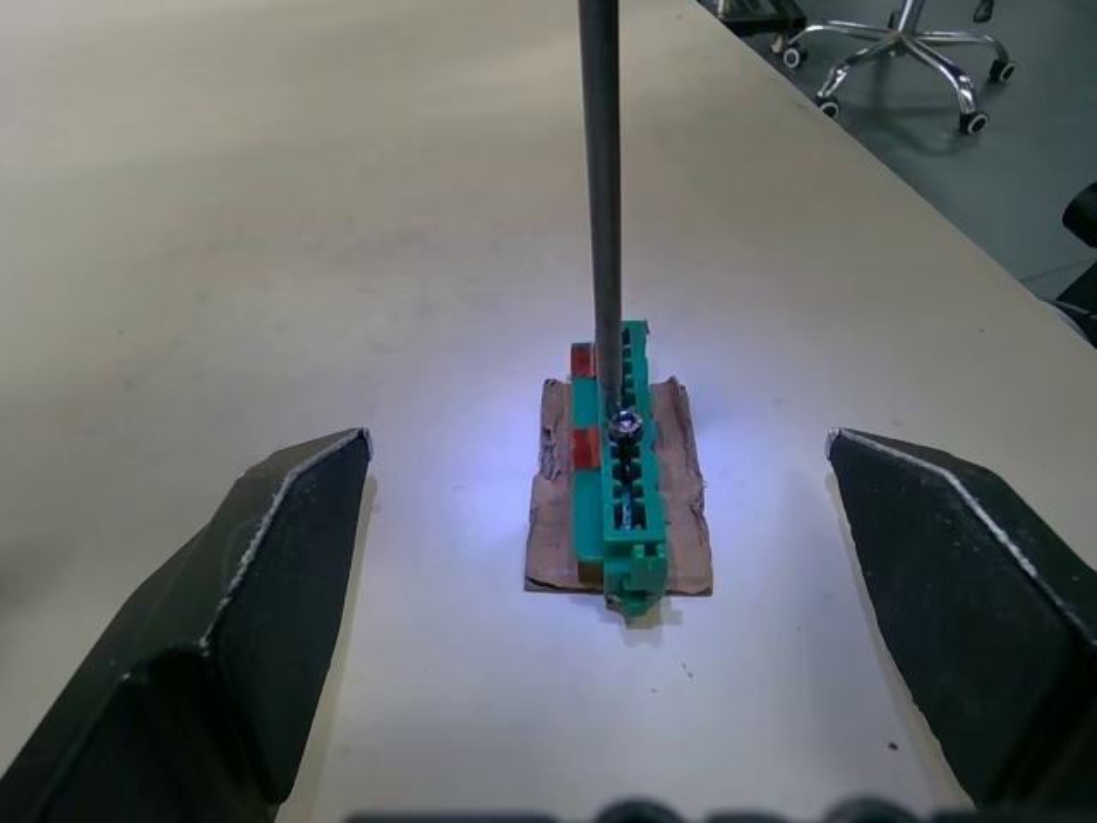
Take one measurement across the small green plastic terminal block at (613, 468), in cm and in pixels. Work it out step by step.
Actual size ≈ 1.3 cm
Edge pixels: (573, 471), (657, 466)
Size in pixels = √((657 - 573)² + (471 - 466)²) = 84 px
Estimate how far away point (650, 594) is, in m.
0.094
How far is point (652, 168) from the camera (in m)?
0.177
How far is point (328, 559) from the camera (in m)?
0.089
